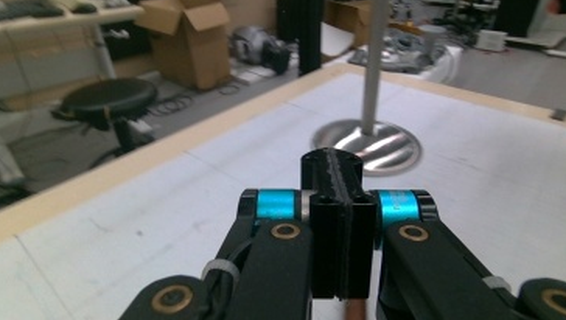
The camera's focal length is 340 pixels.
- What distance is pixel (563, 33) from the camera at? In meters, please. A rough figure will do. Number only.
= 3.16
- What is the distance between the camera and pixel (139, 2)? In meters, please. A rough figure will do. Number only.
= 2.42
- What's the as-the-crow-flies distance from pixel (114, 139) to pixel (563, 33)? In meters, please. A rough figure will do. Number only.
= 4.03
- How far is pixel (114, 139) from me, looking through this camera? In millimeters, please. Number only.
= 1852
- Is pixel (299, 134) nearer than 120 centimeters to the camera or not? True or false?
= true
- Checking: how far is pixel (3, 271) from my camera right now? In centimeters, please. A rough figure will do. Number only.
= 30
